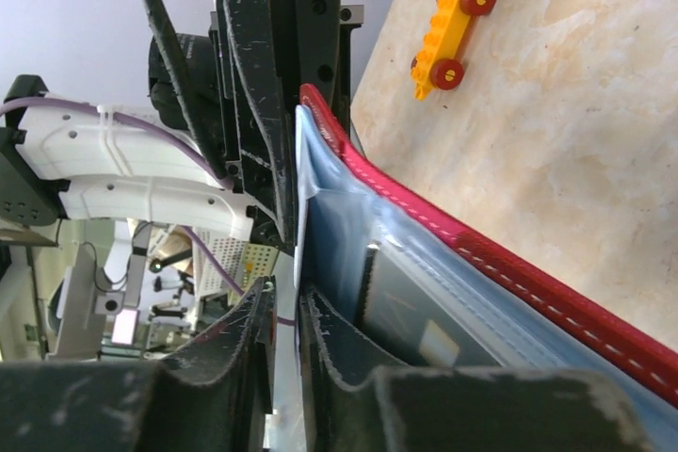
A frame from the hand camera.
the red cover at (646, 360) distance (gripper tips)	10.6 centimetres.
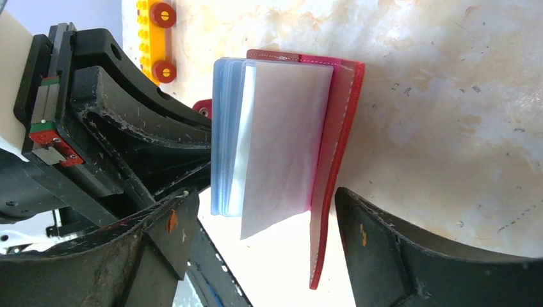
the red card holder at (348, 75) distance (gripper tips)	7.3 centimetres.
